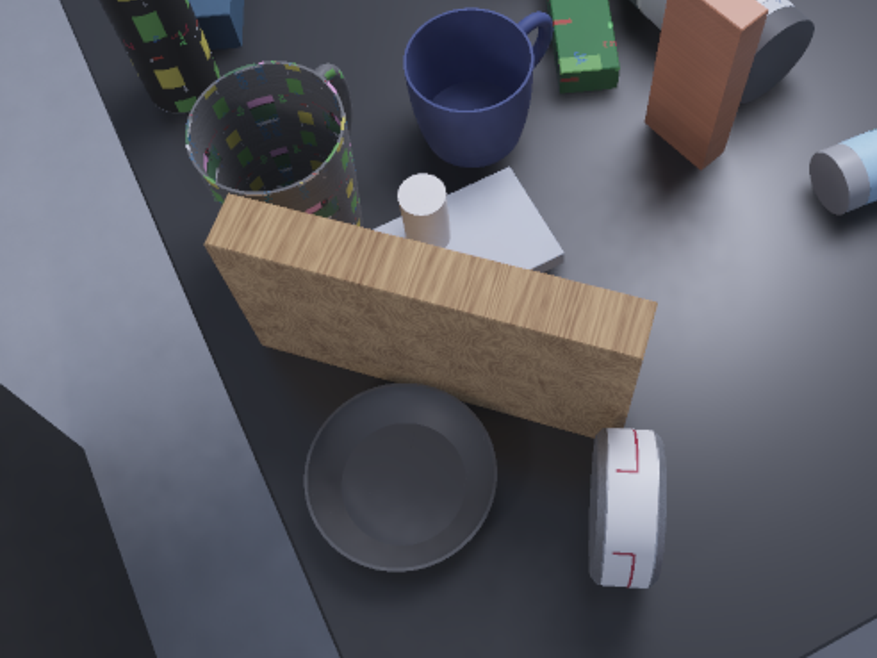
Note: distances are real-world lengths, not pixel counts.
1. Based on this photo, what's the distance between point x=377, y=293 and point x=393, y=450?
Roughly 5.3 inches
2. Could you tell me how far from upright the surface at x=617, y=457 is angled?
Roughly 68°
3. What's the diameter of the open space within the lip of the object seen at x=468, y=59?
Roughly 3.2 inches
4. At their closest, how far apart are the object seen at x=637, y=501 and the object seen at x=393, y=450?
Roughly 2.1 inches
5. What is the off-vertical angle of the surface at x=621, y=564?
Roughly 31°
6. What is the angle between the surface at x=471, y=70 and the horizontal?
Roughly 80°
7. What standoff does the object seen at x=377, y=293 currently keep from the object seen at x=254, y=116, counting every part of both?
Roughly 0.3 inches
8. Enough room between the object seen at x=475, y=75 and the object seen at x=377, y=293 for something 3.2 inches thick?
Yep
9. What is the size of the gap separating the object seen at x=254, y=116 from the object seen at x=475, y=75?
Roughly 1.5 inches
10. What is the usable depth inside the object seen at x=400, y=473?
Roughly 0.8 inches
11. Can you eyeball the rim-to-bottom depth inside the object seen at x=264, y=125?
Roughly 4.5 inches
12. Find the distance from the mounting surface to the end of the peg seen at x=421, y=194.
Roughly 2.0 inches
